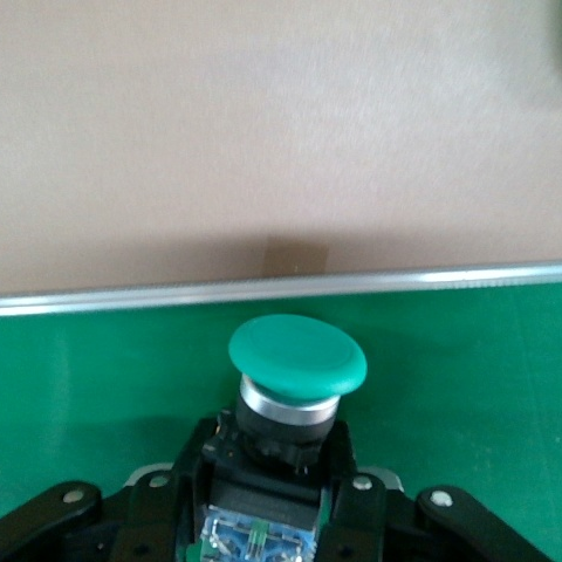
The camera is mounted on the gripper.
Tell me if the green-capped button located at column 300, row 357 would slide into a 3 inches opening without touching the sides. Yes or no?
Yes.
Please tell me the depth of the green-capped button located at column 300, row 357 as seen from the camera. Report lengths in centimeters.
Its depth is about 13.3 centimeters.
